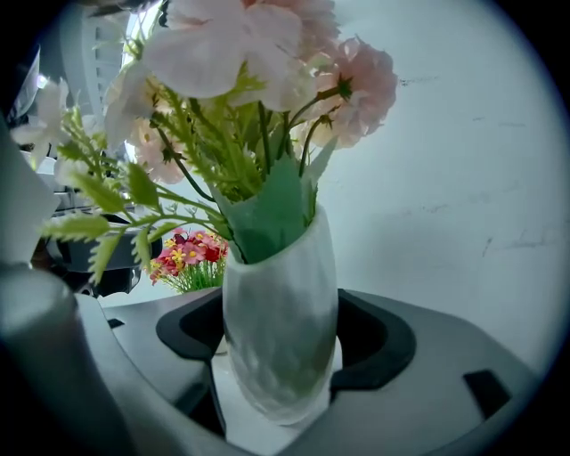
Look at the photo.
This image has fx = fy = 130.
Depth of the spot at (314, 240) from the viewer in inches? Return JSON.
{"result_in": 2.5}
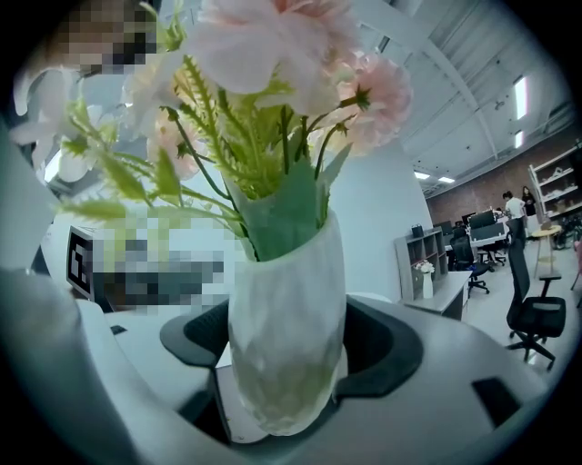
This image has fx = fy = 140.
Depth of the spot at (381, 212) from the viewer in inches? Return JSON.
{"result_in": 49.9}
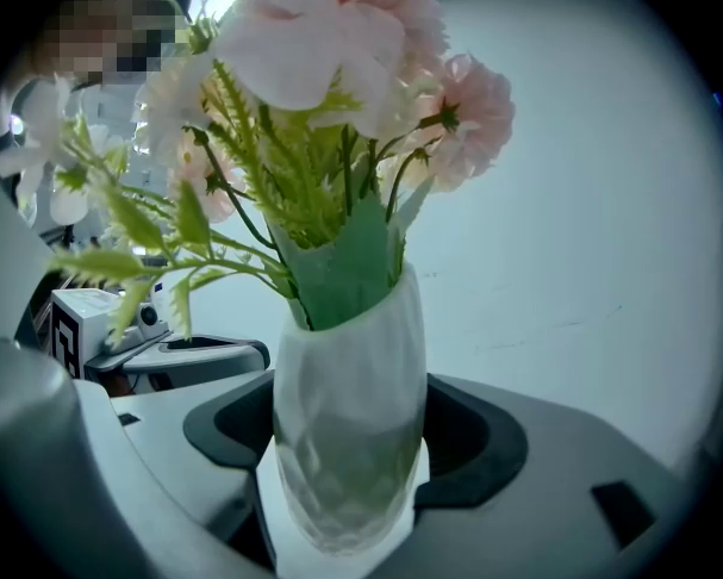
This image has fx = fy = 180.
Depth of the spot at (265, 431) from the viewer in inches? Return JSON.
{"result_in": 2.4}
